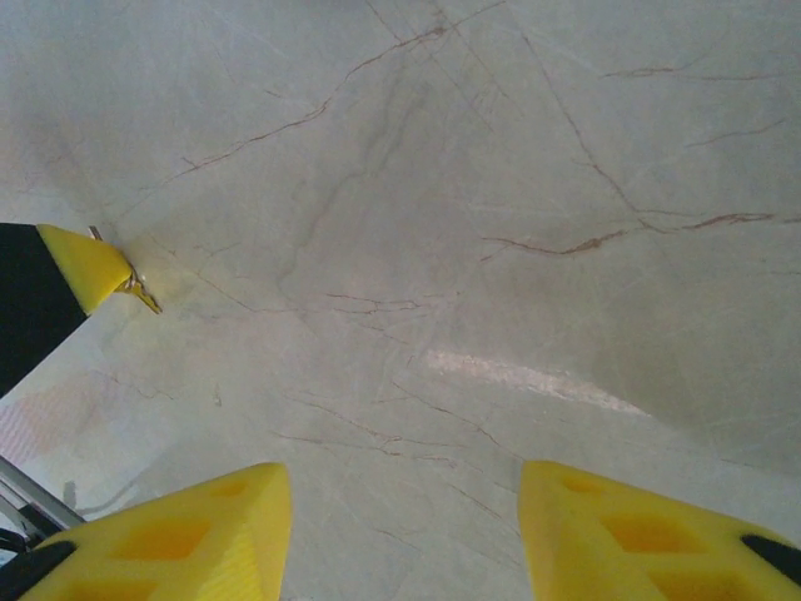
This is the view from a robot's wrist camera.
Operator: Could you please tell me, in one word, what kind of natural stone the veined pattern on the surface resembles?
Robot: Marble
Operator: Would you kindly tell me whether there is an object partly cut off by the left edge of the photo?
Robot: Yes, there is.
Operator: What's the approach-axis offset to the spot at (140, 292) from the fingertips?
Robot: 0.120 meters
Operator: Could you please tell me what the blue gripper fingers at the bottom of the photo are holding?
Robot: The gripper fingers are actually yellow, and they aren't holding anything.
Operator: The spot at (140, 292), left of the hand or right of it?
Robot: left
